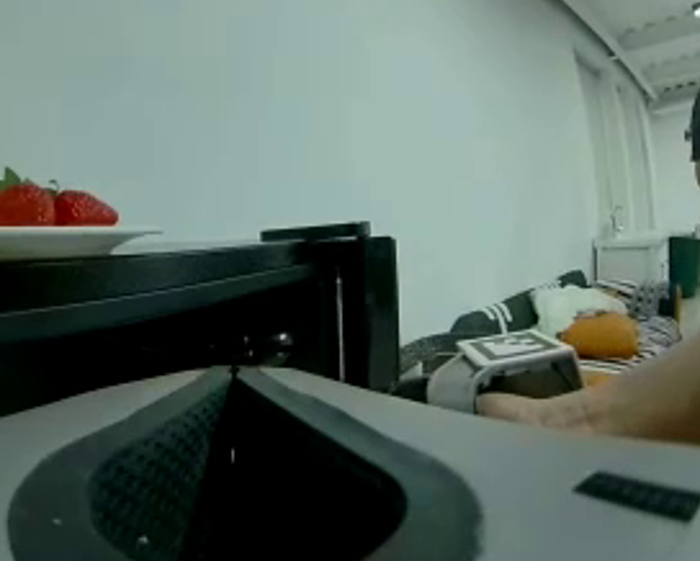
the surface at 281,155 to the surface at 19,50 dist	28.6 inches
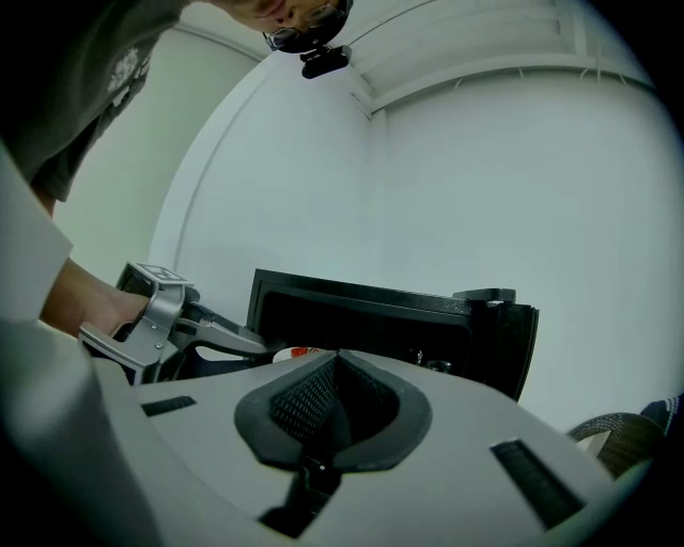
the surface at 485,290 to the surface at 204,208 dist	30.4 inches
